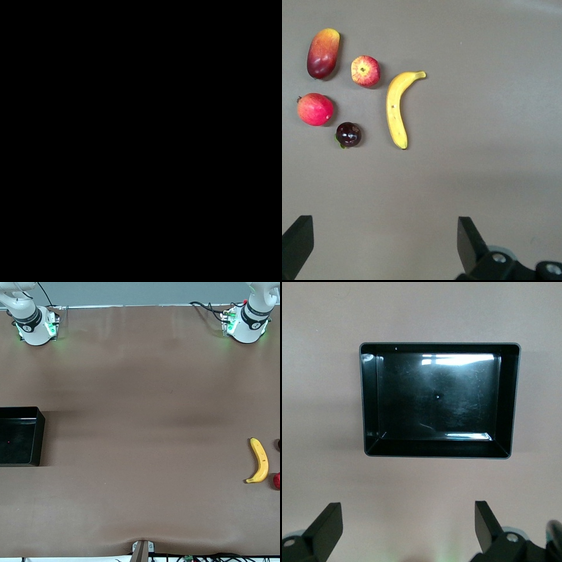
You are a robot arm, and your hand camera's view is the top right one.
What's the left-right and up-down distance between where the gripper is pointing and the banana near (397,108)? 3 mm right, 91 mm up
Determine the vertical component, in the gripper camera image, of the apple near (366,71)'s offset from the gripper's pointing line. 173 mm up
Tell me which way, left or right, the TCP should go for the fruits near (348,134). left
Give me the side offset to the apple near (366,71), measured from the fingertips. 68 mm left
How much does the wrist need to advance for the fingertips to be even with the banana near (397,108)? 424 mm
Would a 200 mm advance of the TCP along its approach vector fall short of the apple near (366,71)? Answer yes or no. yes
